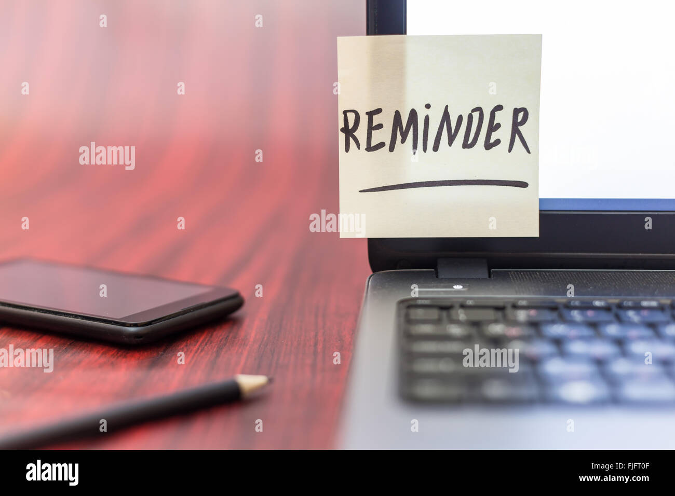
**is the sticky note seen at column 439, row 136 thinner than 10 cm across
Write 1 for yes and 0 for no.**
1

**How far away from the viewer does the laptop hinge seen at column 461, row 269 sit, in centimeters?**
35.5 cm

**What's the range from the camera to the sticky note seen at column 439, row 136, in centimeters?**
34.4 cm

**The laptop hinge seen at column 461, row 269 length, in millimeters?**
20 mm

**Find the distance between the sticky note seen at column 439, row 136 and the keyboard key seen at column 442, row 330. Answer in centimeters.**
9.3 cm

